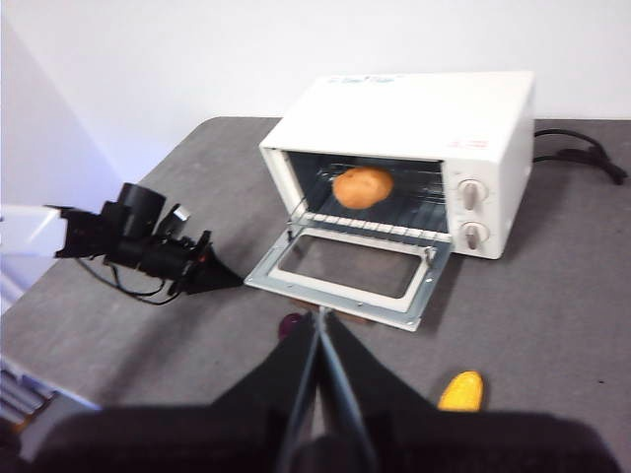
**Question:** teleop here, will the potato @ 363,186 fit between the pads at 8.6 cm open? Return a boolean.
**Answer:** true

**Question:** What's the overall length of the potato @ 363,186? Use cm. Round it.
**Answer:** approximately 9 cm

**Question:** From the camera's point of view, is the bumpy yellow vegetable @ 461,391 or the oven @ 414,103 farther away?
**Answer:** the oven

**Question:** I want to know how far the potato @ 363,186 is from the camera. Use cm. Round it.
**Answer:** approximately 66 cm

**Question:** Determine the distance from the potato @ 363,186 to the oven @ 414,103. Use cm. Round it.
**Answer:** approximately 14 cm

